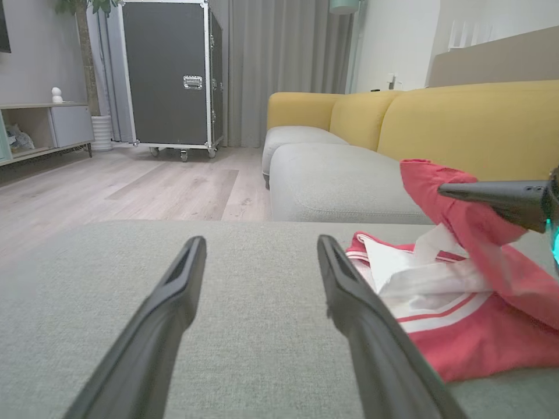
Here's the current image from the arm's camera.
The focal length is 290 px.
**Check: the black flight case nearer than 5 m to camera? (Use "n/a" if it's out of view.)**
Yes

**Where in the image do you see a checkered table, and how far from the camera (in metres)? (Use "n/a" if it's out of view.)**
n/a

